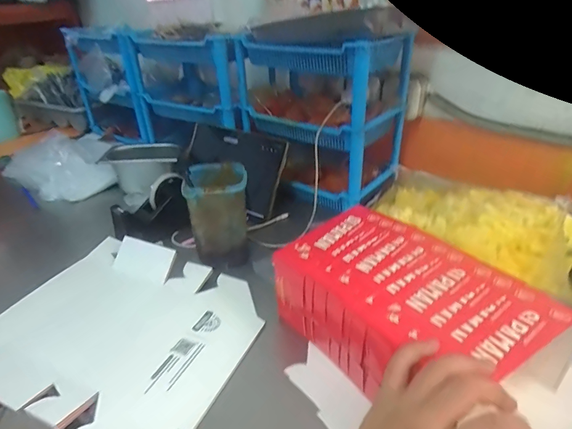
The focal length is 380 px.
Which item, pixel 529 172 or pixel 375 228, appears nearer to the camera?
pixel 375 228

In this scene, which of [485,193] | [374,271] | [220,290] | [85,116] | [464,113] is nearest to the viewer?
[374,271]

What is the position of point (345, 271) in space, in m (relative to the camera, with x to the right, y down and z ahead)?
(0.068, 0.066, 0.432)

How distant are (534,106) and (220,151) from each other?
0.66 metres

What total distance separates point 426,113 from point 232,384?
0.64 m

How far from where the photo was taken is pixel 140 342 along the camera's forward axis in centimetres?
53.6

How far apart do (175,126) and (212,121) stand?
11.08 inches

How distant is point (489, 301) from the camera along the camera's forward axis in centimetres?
37.9

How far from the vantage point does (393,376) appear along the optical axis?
12.28 inches

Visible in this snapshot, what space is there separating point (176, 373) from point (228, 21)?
0.81 metres

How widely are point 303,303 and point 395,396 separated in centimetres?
17.1

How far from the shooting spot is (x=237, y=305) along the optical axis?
21.31 inches

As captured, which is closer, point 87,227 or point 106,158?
point 106,158

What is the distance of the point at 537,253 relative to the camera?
21.74 inches

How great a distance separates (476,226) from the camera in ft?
1.91

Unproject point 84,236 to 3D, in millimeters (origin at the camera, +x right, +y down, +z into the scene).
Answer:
(-523, 57, 976)

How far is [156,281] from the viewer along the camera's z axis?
1.890ft

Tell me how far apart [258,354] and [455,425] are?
0.26 metres

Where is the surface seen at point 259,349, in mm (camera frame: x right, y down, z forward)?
(-33, 172, 480)

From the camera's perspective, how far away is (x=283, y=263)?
0.48 meters

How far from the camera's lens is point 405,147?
82.0 cm

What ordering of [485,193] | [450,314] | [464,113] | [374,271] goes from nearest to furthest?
[450,314], [374,271], [485,193], [464,113]

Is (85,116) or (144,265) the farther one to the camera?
(85,116)
